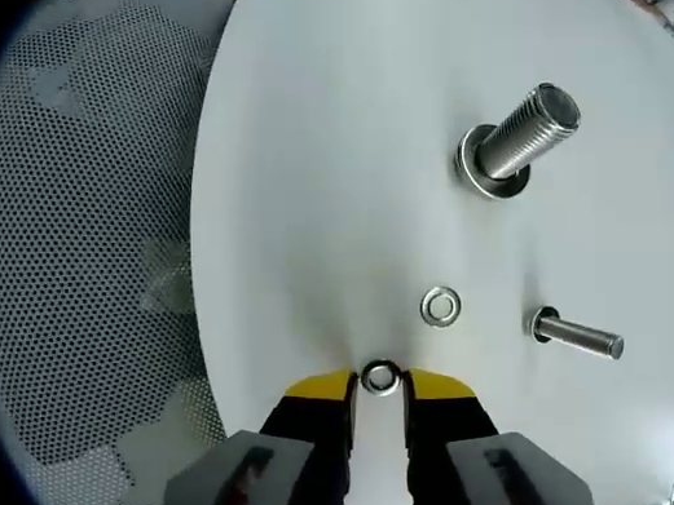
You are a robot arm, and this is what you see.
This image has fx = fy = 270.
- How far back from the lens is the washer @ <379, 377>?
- 12.4 centimetres.
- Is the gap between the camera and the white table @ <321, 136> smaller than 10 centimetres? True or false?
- False.
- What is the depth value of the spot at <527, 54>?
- 12.1 centimetres.
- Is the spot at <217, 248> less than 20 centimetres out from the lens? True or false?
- True.
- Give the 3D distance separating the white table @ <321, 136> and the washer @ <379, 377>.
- 12.6 centimetres.
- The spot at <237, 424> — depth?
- 13.1 centimetres.
